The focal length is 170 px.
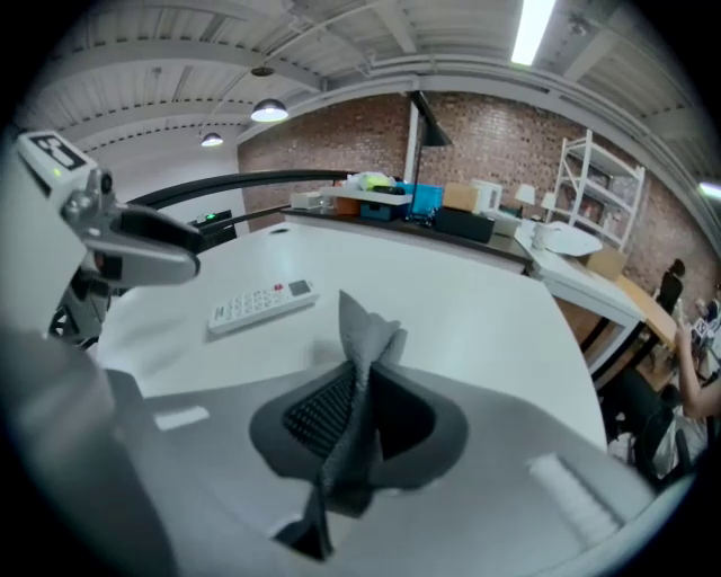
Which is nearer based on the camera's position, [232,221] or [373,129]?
[232,221]

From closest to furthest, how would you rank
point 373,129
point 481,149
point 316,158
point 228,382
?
1. point 228,382
2. point 481,149
3. point 373,129
4. point 316,158

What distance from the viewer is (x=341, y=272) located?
0.941 feet

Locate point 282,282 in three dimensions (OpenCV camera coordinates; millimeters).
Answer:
(-129, 2, 257)

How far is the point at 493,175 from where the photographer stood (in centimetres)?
171.8

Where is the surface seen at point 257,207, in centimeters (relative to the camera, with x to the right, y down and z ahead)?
(-335.8, -234.4, 467.7)

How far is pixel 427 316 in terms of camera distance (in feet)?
0.662

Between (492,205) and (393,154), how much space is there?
2.139 metres

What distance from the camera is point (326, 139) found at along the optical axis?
2645mm

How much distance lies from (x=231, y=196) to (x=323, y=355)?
681.7cm

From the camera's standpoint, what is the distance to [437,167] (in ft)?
6.777

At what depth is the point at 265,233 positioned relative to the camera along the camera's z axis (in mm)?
462

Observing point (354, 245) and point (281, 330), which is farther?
point (354, 245)

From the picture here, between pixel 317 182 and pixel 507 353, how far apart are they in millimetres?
3903

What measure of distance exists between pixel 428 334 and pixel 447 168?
2.719 m

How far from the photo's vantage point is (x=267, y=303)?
185mm

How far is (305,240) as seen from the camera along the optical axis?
412 millimetres
